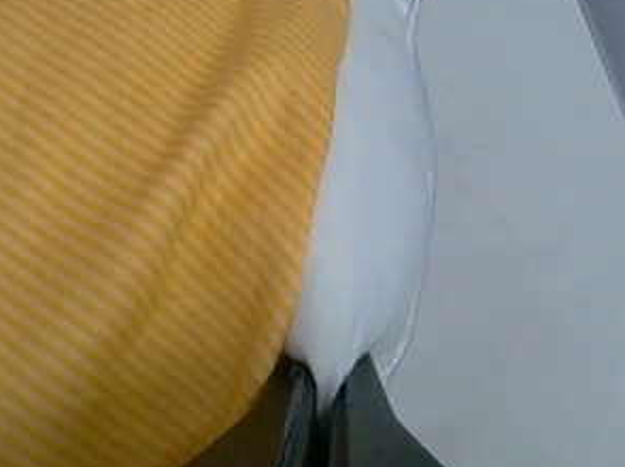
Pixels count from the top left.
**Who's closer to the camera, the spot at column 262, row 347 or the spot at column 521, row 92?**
spot at column 262, row 347

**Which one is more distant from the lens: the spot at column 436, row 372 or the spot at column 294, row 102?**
spot at column 436, row 372

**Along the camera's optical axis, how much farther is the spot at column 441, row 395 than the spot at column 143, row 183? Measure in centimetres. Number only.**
34.2

